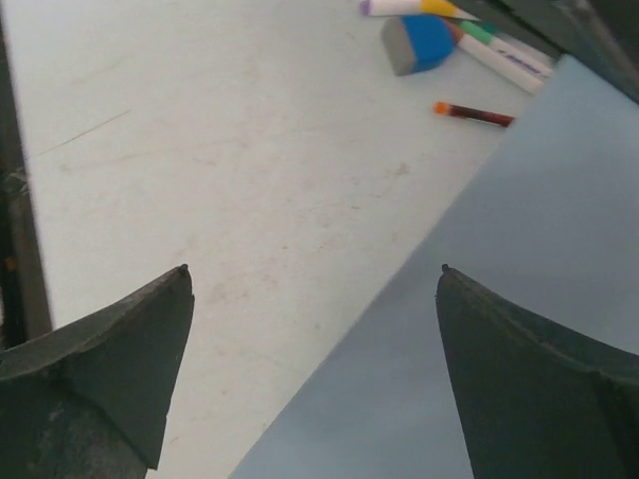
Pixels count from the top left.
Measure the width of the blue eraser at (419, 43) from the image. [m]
0.055
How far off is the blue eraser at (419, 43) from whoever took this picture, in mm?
369
